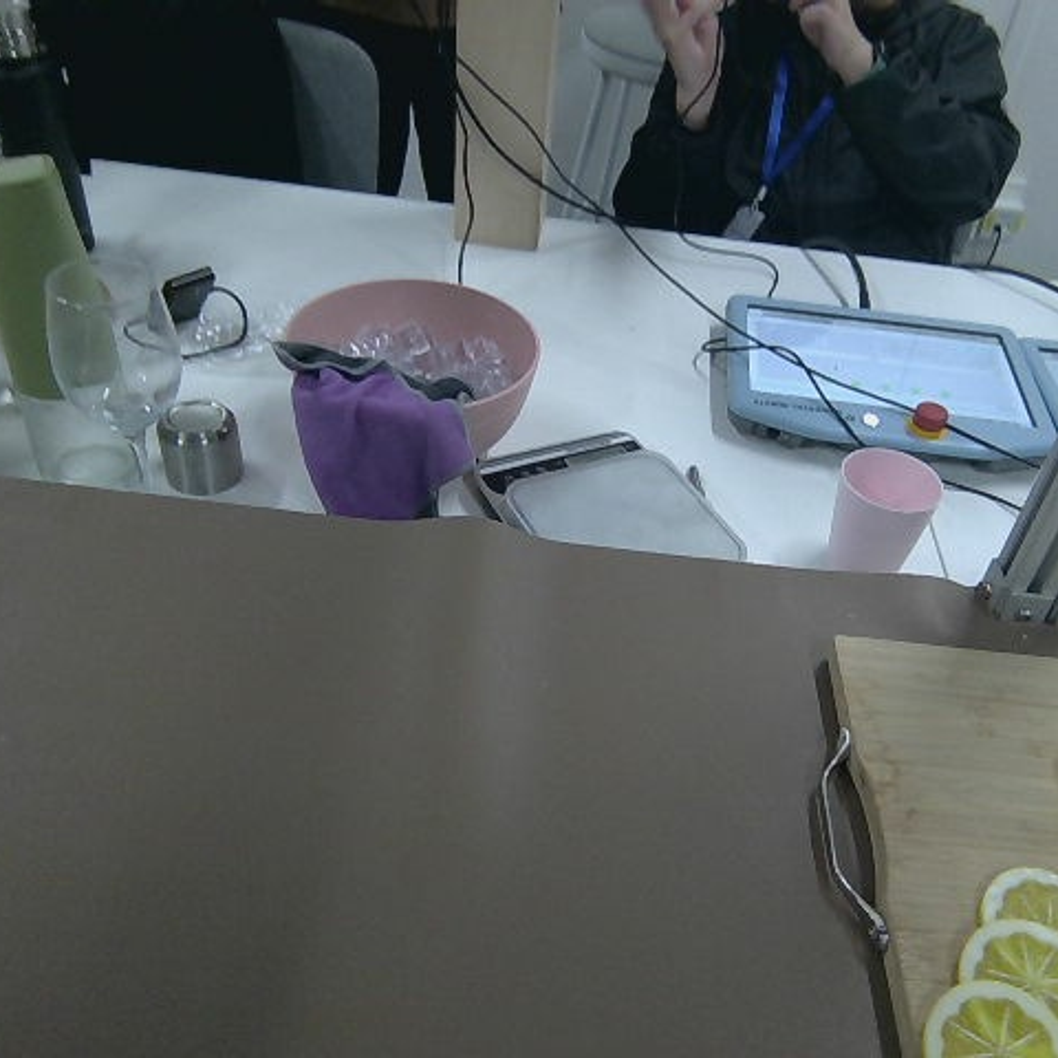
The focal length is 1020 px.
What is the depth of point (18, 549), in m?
0.572
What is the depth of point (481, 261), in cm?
112.4
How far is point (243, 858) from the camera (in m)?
0.448
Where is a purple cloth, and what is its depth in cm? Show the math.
Position in the image: (380, 446)
Edge pixels: (303, 445), (470, 445)
Apparent size = 470 - 303 = 167 px
Real size ~ 12.0 cm
Distance = focal length * real size / apparent size = 1020 * 12.0 / 167 = 73.3 cm
